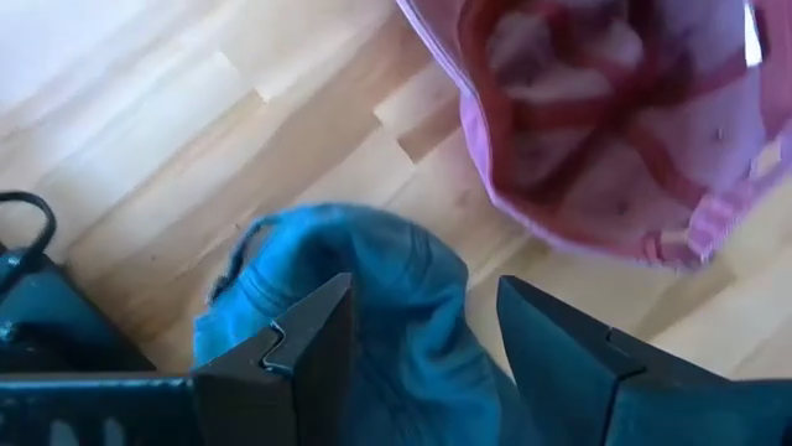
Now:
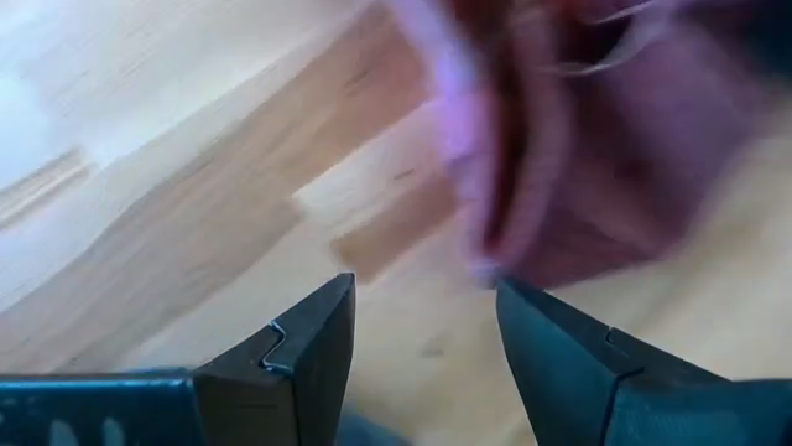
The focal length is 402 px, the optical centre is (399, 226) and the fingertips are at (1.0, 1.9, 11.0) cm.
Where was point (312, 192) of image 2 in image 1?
[383, 108]
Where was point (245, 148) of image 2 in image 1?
[343, 83]
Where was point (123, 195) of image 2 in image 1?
[280, 114]
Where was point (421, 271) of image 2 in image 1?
[450, 155]
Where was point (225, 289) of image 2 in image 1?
[339, 165]
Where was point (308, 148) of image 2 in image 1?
[379, 81]
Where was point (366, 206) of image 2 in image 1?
[415, 116]
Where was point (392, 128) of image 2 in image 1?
[429, 67]
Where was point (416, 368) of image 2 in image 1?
[451, 214]
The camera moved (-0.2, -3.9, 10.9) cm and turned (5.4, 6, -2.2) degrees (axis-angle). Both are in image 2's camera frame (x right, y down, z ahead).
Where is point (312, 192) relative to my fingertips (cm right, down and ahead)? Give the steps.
In image 1: (383, 108)
Lens distortion: small
Without the rotation = (383, 108) rotated by (-5.4, -6, 2.2) degrees = (345, 146)
Shift in y = 146 - 192 = -46 px
Pixels from centre = 146 - 226 = -80 px
Depth = (focal length * move down - pixels from centre * move ahead) / shift = (402 * (-3.9) - (-80) * 10.9) / (-46) = (-1567.8 - (-872)) / (-46) = -695.8 / (-46) = 15.1 cm
Right of the camera = (x - centre x) * depth / focal length = (312 - 399) * 15.1 / 402 = -3.3 cm
Down from the camera = (y - centre y) * depth / focal length = (192 - 226) * 15.1 / 402 = -1.3 cm
From the fingertips = (right, down, depth) - fingertips = (-3.3, -1.3, 15.1) - (1.0, 1.9, 11.0) = (-4.3, -3.2, 4.1) cm
If I closed now, would that point be between the fingertips? no
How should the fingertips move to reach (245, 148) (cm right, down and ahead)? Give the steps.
In image 1: (343, 83)
Lens distortion: small
Without the rotation = (343, 83) rotated by (-5.4, -6, 2.2) degrees = (306, 119)
Shift in x = 306 - 245 = 61 px
Pixels from centre = 306 - 399 = -93 px
Depth = (focal length * move right - pixels from centre * move ahead) / shift = (402 * (-0.2) - (-93) * 10.9) / 61 = (-80.4 - (-1013.7)) / 61 = 933.3 / 61 = 15.3 cm
Right of the camera = (x - centre x) * depth / focal length = (245 - 399) * 15.3 / 402 = -5.9 cm
Down from the camera = (y - centre y) * depth / focal length = (148 - 226) * 15.3 / 402 = -3.0 cm
From the fingertips = (right, down, depth) - fingertips = (-5.9, -3.0, 15.3) - (1.0, 1.9, 11.0) = (-6.9, -4.9, 4.3) cm
If I closed now, would that point be between the fingertips? no
